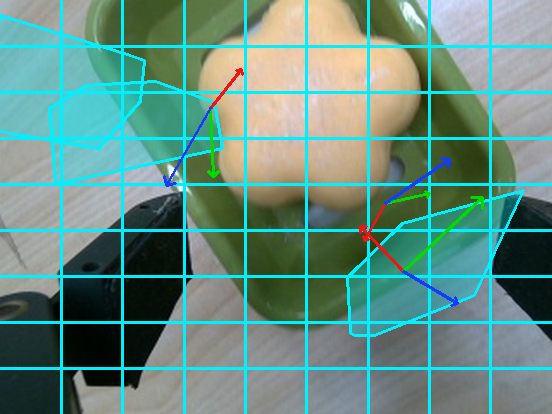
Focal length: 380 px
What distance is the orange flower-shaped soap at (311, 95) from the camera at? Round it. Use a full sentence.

Measured from the camera, the orange flower-shaped soap at (311, 95) is 10 centimeters away.

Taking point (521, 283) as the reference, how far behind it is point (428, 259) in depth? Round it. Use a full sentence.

The camera's distance to point (428, 259) is greater than its distance to point (521, 283) by 3 centimeters.

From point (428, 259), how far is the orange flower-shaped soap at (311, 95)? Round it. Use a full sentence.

The estimated distance from the orange flower-shaped soap at (311, 95) to point (428, 259) is 6 centimeters.

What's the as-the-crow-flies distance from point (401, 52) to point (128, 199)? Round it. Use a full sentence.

The distance separating point (401, 52) and point (128, 199) is roughly 13 centimeters.

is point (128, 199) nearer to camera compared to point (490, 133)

No

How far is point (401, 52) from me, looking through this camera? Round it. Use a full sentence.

The distance from the camera to point (401, 52) comes out to 10 centimeters.

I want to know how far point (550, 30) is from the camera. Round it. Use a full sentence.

Along the camera's viewing axis, point (550, 30) is 12 centimeters out.

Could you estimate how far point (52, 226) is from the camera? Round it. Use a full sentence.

From the look of it, point (52, 226) is 18 centimeters from the camera.

